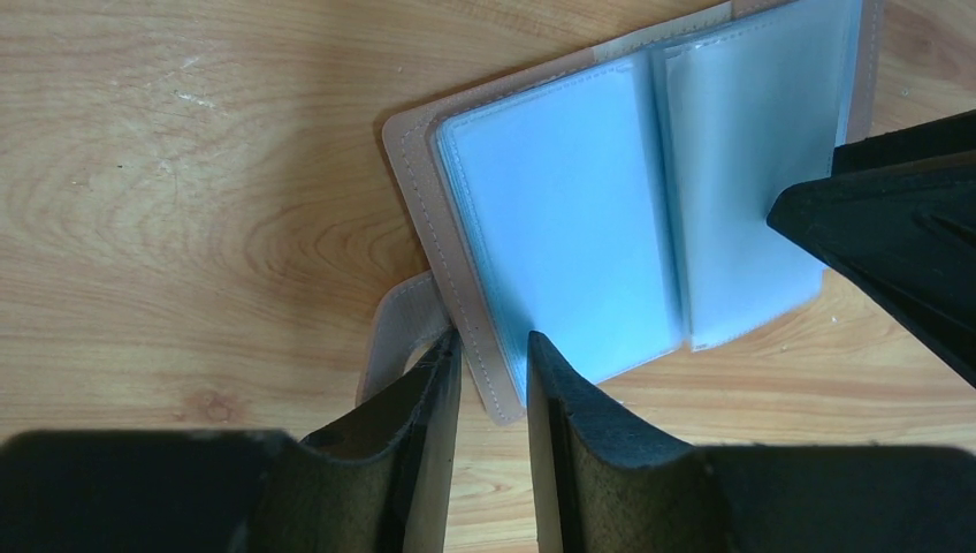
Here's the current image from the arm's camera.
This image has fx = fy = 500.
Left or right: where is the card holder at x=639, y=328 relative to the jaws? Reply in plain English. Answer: My answer: right.
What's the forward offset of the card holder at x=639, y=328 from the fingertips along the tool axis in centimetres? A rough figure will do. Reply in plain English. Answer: Something like 1 centimetre.
